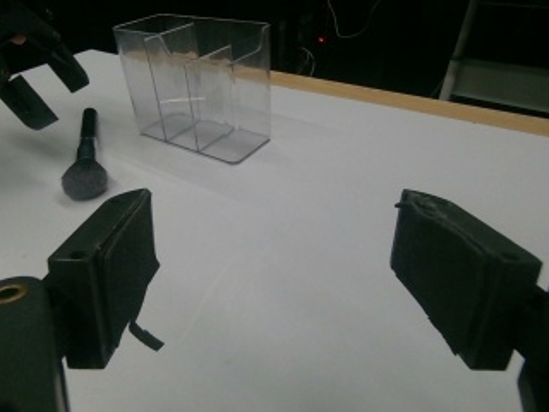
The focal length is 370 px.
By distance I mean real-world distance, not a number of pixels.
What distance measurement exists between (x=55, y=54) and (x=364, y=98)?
1.145 feet

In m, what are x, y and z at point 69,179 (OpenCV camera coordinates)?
(-0.157, -0.020, 0.273)

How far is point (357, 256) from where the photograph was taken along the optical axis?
23.4 cm

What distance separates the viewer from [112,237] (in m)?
0.072

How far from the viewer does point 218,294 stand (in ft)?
0.692

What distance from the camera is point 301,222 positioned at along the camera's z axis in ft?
0.853

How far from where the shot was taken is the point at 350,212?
0.269 metres

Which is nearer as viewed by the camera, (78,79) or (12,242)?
(12,242)

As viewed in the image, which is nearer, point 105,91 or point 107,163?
point 107,163

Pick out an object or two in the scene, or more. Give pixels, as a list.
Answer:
- clear organizer (194, 84)

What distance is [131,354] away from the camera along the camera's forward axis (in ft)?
0.592

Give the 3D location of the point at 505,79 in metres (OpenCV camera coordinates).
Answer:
(0.835, -0.459, 1.420)

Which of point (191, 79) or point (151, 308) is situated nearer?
point (151, 308)

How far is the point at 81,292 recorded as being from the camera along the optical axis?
0.064 m

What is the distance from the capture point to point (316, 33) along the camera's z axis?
1.807 m

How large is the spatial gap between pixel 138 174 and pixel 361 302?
0.688ft

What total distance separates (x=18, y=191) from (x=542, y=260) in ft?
1.237

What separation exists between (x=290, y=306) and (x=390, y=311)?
52mm
